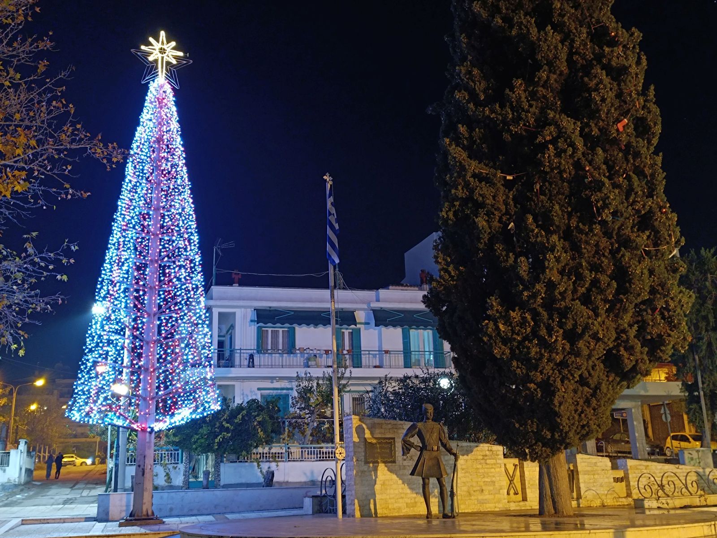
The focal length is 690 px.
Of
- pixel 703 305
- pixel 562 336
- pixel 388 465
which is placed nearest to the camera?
pixel 562 336

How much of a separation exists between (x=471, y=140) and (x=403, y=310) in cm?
1857

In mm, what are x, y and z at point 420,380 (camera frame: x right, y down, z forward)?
(1996, 3582, 22094)

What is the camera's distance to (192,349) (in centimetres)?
1952

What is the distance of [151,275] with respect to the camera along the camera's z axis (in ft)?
63.5

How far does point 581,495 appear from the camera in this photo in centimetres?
1530

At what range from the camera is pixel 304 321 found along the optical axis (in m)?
28.9

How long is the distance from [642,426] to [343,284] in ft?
46.8

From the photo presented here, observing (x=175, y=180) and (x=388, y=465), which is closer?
(x=388, y=465)

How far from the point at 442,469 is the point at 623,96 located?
24.2 ft

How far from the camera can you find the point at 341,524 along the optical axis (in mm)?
11680

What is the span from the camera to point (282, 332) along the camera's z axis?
1179 inches

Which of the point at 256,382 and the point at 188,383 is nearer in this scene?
the point at 188,383

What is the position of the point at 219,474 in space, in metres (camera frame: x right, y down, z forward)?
(-4.22, 6.25, 20.91)

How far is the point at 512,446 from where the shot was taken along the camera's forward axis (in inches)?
473

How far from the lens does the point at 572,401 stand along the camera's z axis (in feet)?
37.5

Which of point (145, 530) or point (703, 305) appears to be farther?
point (703, 305)

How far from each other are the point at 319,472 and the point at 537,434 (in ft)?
37.7

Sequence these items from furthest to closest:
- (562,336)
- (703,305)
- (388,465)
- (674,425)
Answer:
(674,425), (703,305), (388,465), (562,336)

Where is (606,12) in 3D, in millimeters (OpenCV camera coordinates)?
(4561, -4718, 12633)

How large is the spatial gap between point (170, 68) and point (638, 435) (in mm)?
23150

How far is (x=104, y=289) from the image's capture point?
18.8 metres

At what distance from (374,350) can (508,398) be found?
19.0 meters
